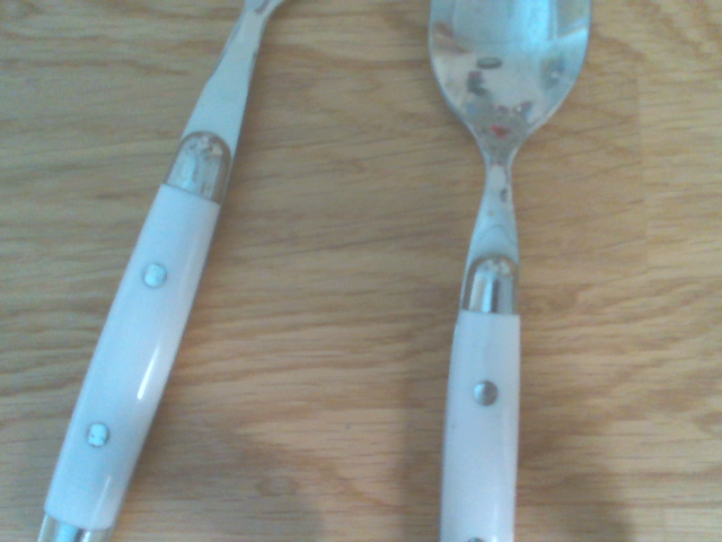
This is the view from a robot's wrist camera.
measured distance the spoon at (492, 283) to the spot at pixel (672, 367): 4.9 cm
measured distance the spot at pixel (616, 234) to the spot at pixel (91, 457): 12.3 cm
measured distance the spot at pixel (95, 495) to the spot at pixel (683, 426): 12.7 cm
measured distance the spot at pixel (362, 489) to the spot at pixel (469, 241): 6.1 cm
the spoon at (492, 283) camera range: 14.1 cm
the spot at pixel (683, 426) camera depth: 15.4 cm
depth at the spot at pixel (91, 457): 14.0 cm
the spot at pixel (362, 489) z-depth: 15.4 cm
